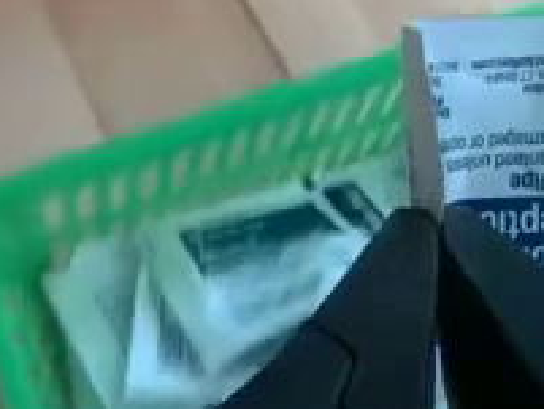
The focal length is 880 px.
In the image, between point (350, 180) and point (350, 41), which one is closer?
point (350, 180)

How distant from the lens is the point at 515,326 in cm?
7.7

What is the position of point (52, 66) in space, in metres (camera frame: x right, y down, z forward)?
(-0.059, -0.038, 0.244)

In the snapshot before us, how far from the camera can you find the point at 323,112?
0.670 ft

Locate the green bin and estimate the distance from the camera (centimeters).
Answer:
(63, 234), 20.2 centimeters

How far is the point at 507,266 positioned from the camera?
0.089 metres

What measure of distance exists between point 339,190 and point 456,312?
141mm

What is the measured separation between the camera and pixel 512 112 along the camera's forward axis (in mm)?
103

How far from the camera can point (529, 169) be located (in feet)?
0.341

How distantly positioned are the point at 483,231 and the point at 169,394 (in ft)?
0.329

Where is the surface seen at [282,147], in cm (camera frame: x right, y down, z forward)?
(0.3, -1.4, 21.3)

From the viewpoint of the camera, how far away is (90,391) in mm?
193

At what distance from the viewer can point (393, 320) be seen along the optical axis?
0.077 meters

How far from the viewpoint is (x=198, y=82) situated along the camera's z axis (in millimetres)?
251

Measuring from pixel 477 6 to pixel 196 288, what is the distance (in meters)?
0.141

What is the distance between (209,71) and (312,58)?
3.1 centimetres

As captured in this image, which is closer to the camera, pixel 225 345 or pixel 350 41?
pixel 225 345
